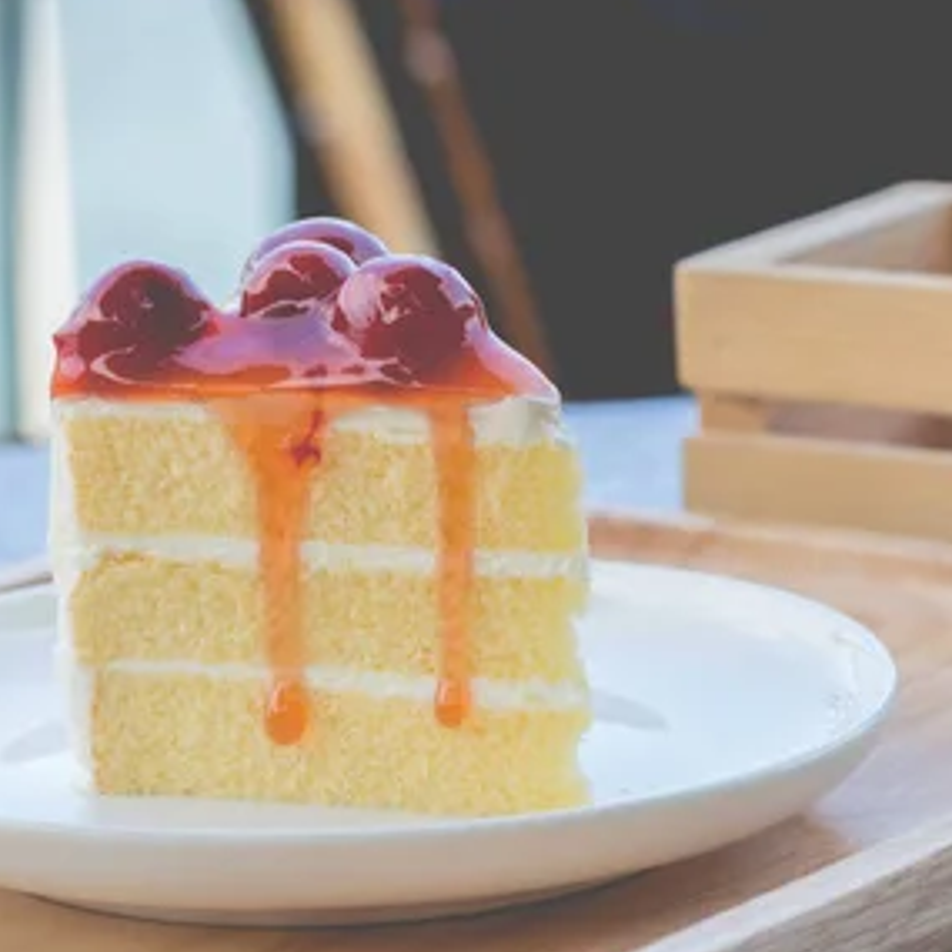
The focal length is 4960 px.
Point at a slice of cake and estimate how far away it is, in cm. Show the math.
Position in the image: (319, 536)
Edges: (145, 262), (486, 810)
Size in pixels = sqrt((486 - 145)^2 + (810 - 262)^2) = 645 px
Real size ≈ 9.7 cm
Depth = focal length * real size / size in pixels = 4960 * 9.7 / 645 = 74.6 cm
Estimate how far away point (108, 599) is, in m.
0.754
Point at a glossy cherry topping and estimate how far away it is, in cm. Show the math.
Position in the image: (295, 395)
Edges: (141, 262), (469, 716)
Size in pixels = sqrt((469 - 141)^2 + (716 - 262)^2) = 560 px
Real size ≈ 8.4 cm
Depth = focal length * real size / size in pixels = 4960 * 8.4 / 560 = 74.4 cm
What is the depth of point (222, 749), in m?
0.756
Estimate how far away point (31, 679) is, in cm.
79.5
